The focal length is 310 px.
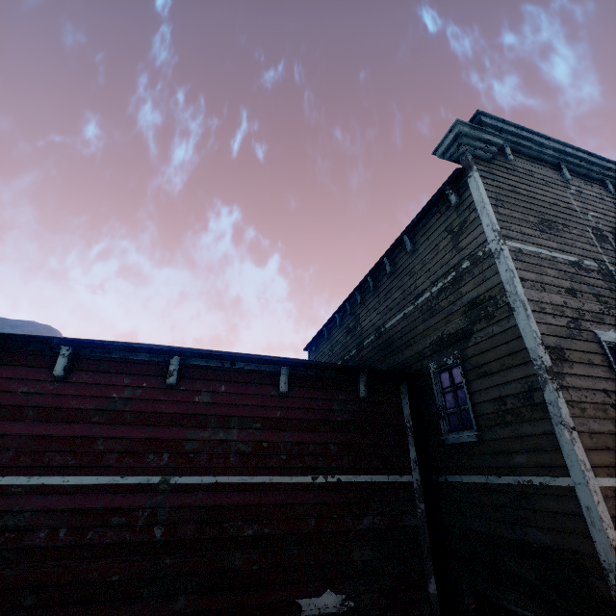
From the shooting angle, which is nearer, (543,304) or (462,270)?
(543,304)

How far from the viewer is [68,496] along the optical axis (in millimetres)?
4629

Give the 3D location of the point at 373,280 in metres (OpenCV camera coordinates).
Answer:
(2.25, -0.94, 10.52)

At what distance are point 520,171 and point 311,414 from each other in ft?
24.8

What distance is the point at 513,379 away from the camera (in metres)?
5.14

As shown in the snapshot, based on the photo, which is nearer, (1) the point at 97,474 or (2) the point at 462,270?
(1) the point at 97,474

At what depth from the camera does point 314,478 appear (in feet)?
18.8

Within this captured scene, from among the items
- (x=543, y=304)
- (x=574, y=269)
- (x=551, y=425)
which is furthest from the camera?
(x=574, y=269)

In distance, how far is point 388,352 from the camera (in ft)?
29.6

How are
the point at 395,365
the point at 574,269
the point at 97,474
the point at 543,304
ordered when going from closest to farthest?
the point at 97,474
the point at 543,304
the point at 574,269
the point at 395,365

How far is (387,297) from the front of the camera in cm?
952

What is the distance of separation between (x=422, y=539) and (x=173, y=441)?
4.94 metres

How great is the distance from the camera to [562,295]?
225 inches

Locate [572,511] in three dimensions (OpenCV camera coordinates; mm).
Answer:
(3505, 2701, 4086)

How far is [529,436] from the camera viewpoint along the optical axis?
477 cm

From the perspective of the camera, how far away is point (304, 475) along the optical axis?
5.70 m

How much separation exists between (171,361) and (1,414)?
253 centimetres

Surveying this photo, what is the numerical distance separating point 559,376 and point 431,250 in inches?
158

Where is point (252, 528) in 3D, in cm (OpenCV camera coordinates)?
(-92, 367, 511)

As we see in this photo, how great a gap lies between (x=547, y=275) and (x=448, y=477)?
440 centimetres

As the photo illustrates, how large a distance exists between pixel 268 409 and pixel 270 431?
16.2 inches

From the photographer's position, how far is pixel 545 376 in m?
4.65

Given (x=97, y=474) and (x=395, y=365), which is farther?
(x=395, y=365)
